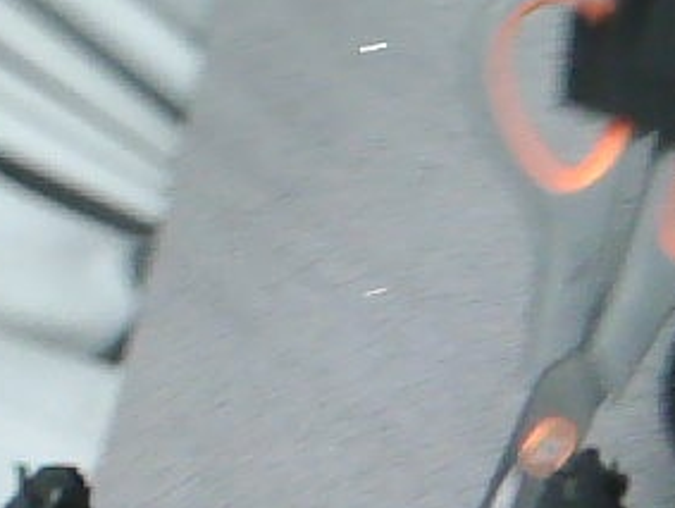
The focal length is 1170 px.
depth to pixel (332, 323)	63.4cm
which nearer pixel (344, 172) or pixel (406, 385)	pixel (406, 385)
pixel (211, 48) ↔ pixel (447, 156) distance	25.9cm
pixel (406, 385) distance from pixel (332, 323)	6.8cm
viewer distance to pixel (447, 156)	64.5cm
